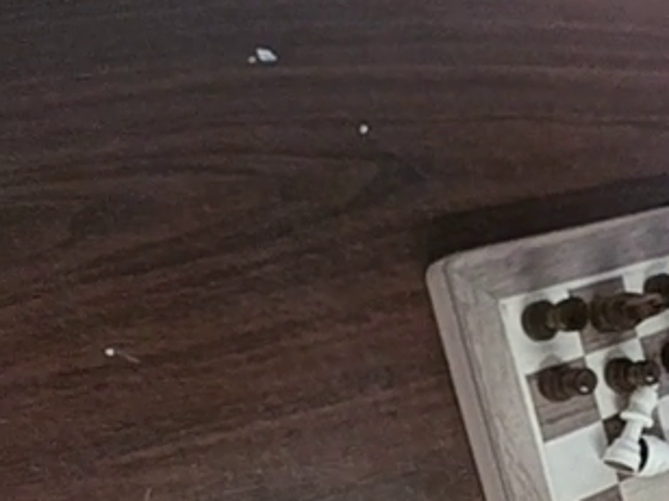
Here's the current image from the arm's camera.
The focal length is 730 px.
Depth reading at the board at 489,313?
Approximately 11.5 inches.
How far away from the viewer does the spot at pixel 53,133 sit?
Approximately 11.4 inches.
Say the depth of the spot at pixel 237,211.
Approximately 11.9 inches.
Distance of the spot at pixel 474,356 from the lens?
Approximately 11.4 inches.
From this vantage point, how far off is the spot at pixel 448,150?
Approximately 13.0 inches.
